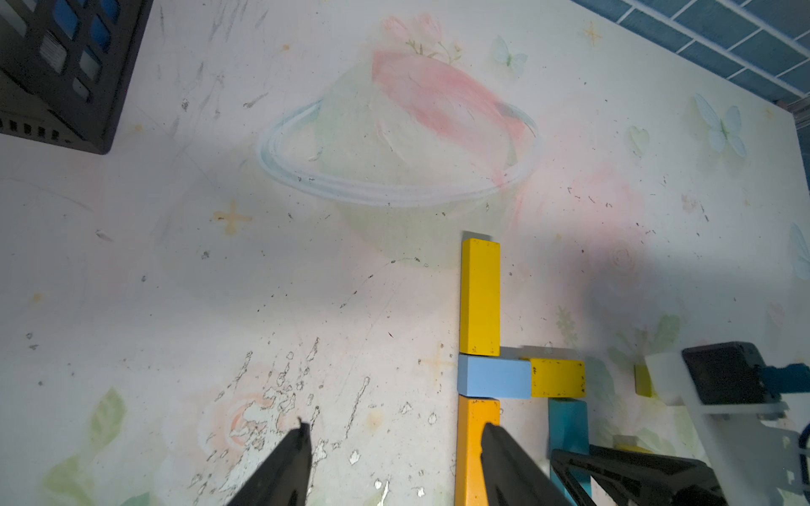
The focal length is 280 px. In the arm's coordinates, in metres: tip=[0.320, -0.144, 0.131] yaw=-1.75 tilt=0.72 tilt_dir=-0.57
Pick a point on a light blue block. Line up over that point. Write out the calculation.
Light blue block: pixel (490, 376)
Going straight down, the gripper lands at: (344, 374)
Offset right in the image ≈ 0.112 m
Offset up in the image ≈ -0.005 m
Image right, in the arm's axes = (cos(yaw), sin(yaw)) = (cos(-1.75), sin(-1.75)) = (-0.178, -0.984)
Image up, in the arm's axes = (-sin(yaw), cos(yaw)) = (0.984, -0.178)
Move = offset right × image right + offset up × image up = 0.112 × (-0.178, -0.984) + (-0.005) × (0.984, -0.178) = (-0.025, -0.109) m
Target = tip + move = (0.320, -0.144) + (-0.025, -0.109) = (0.295, -0.253) m
Distance to move = √((-0.025)² + (-0.109)²) = 0.112 m
Already lined up (within 0.02 m)? 0.112 ≥ 0.02, so no
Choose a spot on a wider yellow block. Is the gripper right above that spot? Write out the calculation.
Wider yellow block: pixel (558, 376)
Going straight down, the gripper lands at: (344, 374)
Offset right in the image ≈ 0.180 m
Offset up in the image ≈ -0.009 m
Image right, in the arm's axes = (cos(yaw), sin(yaw)) = (cos(-1.75), sin(-1.75)) = (-0.178, -0.984)
Image up, in the arm's axes = (-sin(yaw), cos(yaw)) = (0.984, -0.178)
Move = offset right × image right + offset up × image up = 0.180 × (-0.178, -0.984) + (-0.009) × (0.984, -0.178) = (-0.041, -0.176) m
Target = tip + move = (0.320, -0.144) + (-0.041, -0.176) = (0.279, -0.320) m
Distance to move = √((-0.041)² + (-0.176)²) = 0.181 m
Lined up (within 0.02 m)? 0.181 ≥ 0.02, so no
